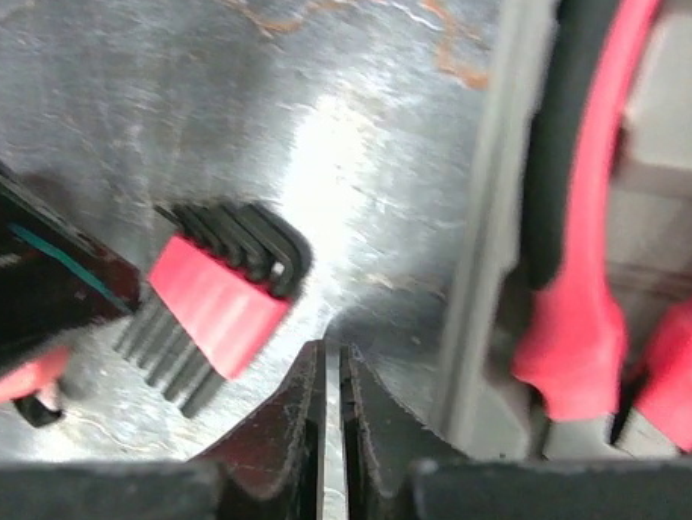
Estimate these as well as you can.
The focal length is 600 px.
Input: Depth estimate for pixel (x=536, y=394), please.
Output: I'd say 4.7 in.
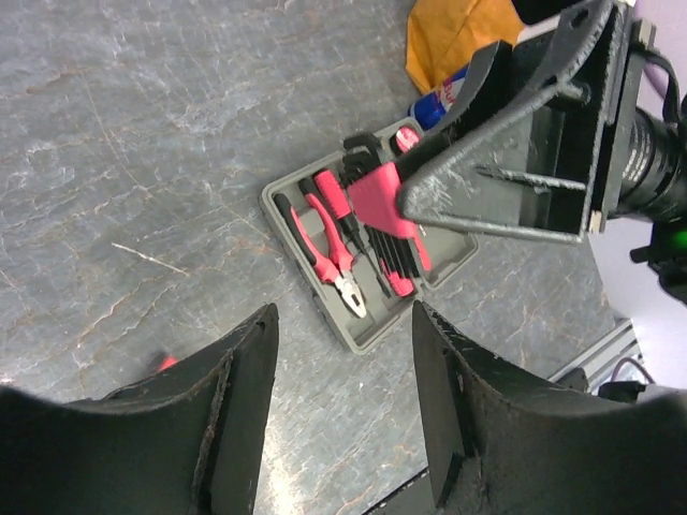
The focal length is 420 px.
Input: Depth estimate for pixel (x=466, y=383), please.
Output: I'd say 3.3 in.
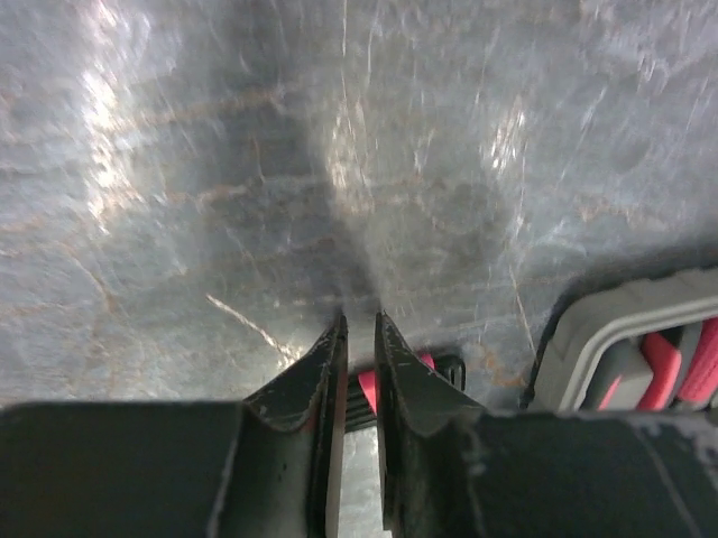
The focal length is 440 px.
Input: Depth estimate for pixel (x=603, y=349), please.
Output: I'd say 6.2 in.
